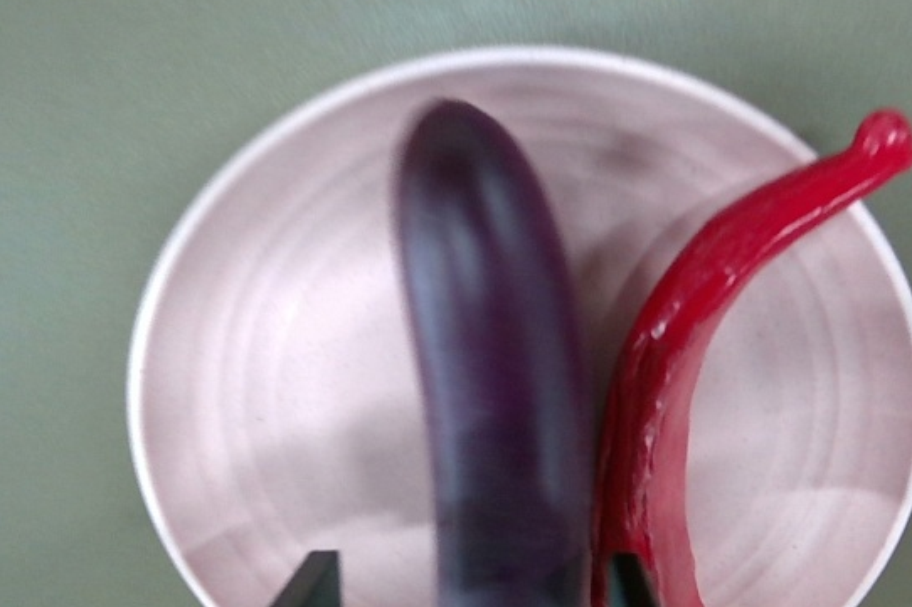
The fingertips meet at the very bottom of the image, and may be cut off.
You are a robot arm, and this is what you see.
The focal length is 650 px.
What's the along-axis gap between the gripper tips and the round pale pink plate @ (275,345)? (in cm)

1.1

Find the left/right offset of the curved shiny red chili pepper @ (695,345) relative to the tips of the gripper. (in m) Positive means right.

0.054

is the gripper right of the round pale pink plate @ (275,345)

Yes

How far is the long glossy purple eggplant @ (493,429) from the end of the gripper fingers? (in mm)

51

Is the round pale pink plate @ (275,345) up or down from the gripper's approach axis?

up

